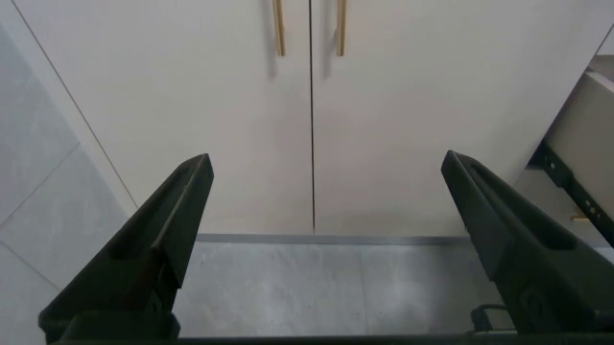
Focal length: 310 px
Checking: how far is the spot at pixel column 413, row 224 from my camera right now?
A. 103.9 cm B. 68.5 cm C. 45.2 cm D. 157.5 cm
B
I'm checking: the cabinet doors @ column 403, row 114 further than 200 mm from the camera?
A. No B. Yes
B
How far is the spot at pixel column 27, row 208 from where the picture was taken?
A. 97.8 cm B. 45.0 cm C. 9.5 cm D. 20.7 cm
B
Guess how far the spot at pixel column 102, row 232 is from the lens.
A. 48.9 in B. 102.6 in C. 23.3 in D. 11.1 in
C
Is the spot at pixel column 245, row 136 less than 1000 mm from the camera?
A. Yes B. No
A
